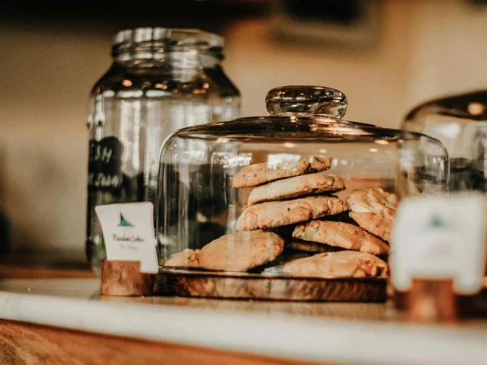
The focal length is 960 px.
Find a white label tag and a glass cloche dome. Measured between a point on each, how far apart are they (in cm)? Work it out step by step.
White label tag: pixel (440, 241), depth ≈ 73.0 cm
Glass cloche dome: pixel (289, 189), depth ≈ 87.0 cm
Offset across the image ≈ 12.1 cm
Depth offset = 87.0 - 73.0 = 14.0 cm
Total distance = √(offset across the image² + depth offset²) = √(12.1² + 14.0²) = 18.5 cm
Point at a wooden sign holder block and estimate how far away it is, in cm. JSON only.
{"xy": [124, 279], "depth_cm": 89.0}
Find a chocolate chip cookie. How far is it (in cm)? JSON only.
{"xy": [289, 212], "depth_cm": 86.7}
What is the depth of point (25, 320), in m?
0.838
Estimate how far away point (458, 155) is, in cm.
101.7
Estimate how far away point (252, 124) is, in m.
0.899
